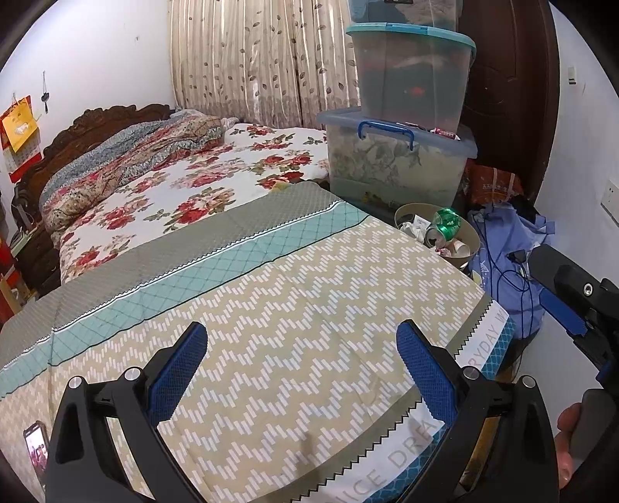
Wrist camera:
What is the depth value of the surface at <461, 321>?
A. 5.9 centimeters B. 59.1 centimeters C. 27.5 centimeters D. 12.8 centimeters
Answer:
C
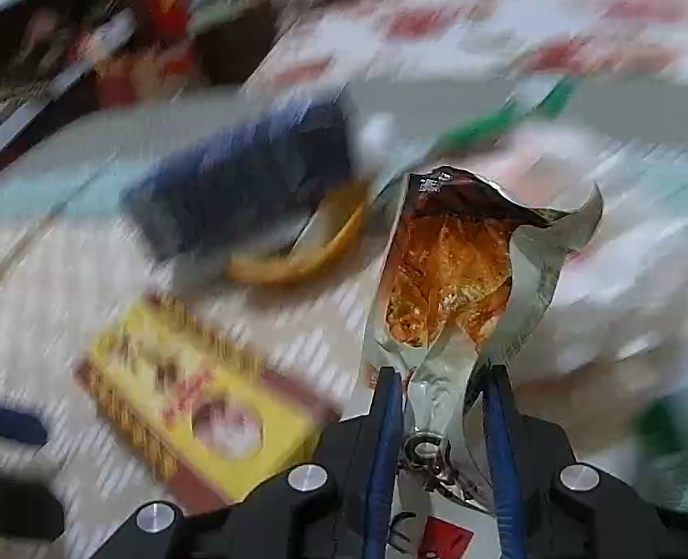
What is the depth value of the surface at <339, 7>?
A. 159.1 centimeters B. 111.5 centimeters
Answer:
B
